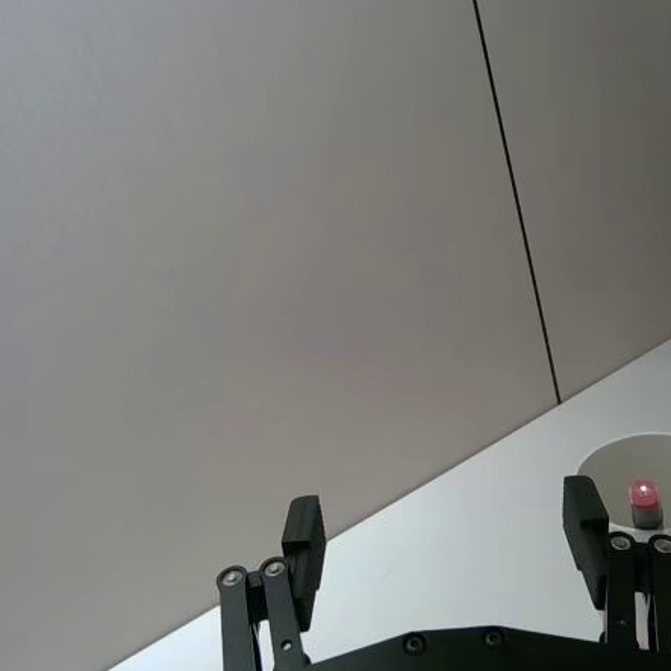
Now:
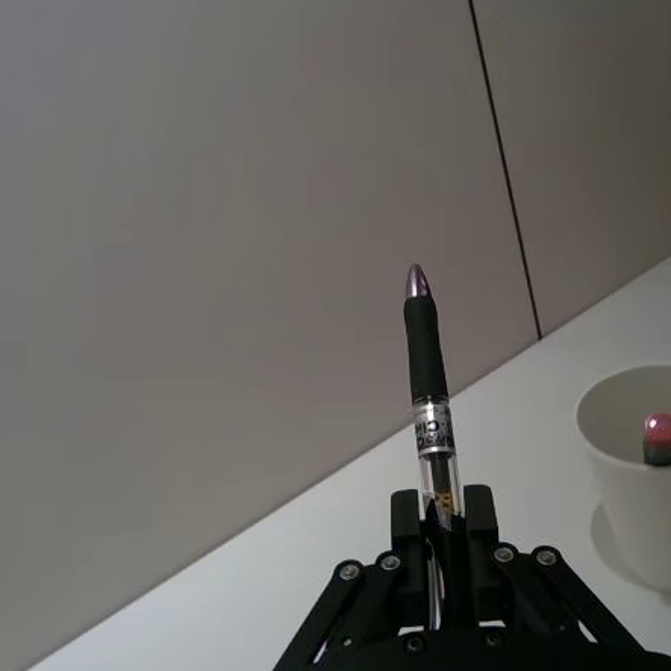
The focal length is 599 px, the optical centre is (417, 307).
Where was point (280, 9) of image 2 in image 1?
[318, 177]
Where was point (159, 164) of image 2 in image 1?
[209, 299]
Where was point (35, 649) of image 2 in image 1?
out of view
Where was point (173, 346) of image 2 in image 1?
[205, 456]
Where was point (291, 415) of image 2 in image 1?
hidden
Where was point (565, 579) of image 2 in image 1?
on the gripper
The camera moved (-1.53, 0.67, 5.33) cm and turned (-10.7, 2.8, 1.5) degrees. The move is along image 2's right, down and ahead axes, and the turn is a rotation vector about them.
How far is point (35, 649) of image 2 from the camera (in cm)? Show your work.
In image 1: out of view, so can't triangulate
Depth by eye: about 40.8 cm
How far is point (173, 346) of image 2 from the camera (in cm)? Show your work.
In image 1: (205, 456)
Lens distortion: small
Corrected for the turn = (205, 456) rotated by (10.7, -2.8, -1.5) degrees = (181, 349)
Shift in x = 181 - 173 = 8 px, too small to triangulate
Depth by eye: about 39.7 cm
